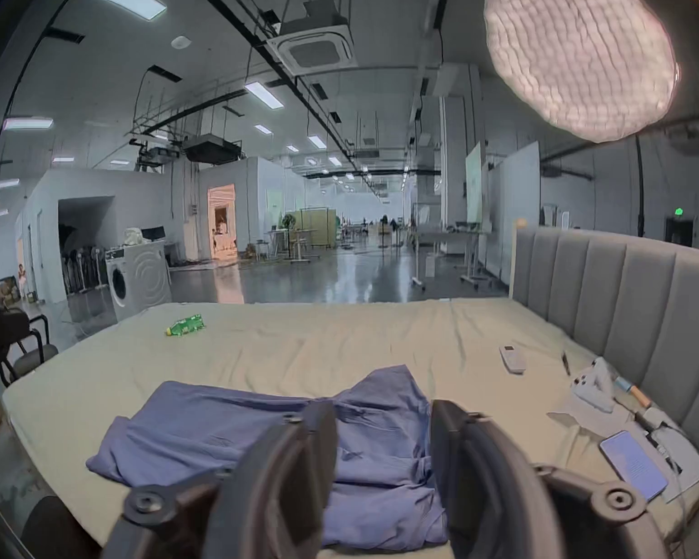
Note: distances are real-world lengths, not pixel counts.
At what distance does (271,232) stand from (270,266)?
4.823ft

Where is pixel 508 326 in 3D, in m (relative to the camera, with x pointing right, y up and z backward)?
(0.555, -0.163, -0.776)

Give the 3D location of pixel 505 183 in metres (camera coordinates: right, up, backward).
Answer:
(2.122, 1.379, -2.993)

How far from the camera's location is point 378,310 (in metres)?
1.060

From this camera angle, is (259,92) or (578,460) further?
(259,92)

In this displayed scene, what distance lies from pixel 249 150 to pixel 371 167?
3.829 meters

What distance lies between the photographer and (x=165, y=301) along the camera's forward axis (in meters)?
2.553

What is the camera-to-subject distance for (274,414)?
459mm

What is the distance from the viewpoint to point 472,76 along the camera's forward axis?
15.475 ft

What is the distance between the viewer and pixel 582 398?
0.360m

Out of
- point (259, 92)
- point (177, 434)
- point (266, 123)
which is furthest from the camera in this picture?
point (266, 123)

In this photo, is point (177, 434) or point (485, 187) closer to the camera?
point (177, 434)

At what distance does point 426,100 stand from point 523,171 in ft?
16.591

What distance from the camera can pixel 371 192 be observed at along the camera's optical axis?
7295mm

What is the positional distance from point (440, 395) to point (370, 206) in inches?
288.41

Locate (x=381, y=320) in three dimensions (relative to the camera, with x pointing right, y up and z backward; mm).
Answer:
(120, -153, -947)

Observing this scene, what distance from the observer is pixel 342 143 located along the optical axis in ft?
24.551

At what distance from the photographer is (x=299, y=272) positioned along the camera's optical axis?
4769mm

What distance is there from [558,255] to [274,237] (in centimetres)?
667.9

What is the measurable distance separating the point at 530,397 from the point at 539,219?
2515mm

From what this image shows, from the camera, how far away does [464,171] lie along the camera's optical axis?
534.1cm

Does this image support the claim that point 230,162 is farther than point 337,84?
Yes

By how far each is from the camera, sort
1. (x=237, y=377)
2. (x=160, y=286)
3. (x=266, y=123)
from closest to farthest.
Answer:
(x=237, y=377) < (x=160, y=286) < (x=266, y=123)
